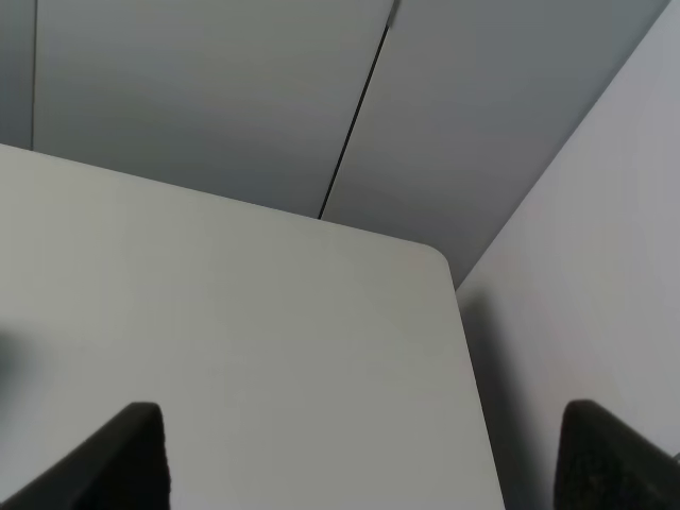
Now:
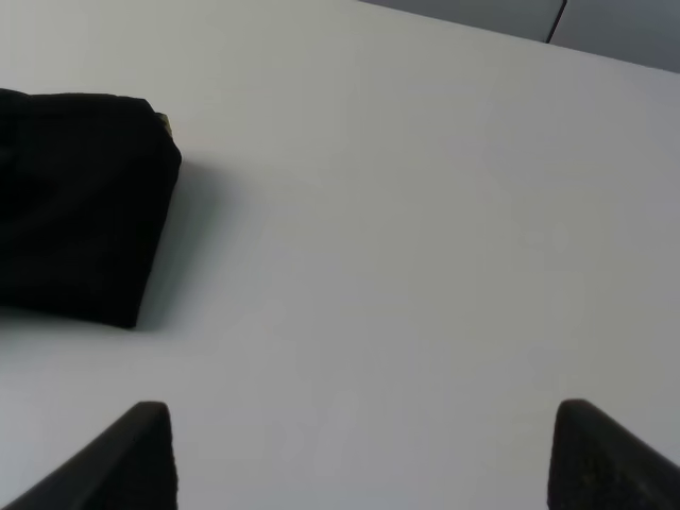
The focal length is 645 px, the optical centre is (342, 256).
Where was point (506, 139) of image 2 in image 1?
[282, 301]
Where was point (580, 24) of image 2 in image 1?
[344, 205]
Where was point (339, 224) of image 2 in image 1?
[134, 383]
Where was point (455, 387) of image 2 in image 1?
out of view
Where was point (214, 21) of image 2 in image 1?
[20, 202]
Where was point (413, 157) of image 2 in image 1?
[203, 319]
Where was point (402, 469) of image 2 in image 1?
out of view
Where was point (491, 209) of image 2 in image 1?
[269, 362]
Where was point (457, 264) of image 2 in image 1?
[239, 411]
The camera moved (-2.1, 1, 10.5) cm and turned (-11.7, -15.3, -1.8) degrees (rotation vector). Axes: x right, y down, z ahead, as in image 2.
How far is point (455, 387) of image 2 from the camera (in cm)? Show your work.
Match in image 1: out of view, so can't triangulate
Depth ≈ 40.5 cm
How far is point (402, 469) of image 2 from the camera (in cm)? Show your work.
Match in image 1: out of view, so can't triangulate
Depth ≈ 37.1 cm
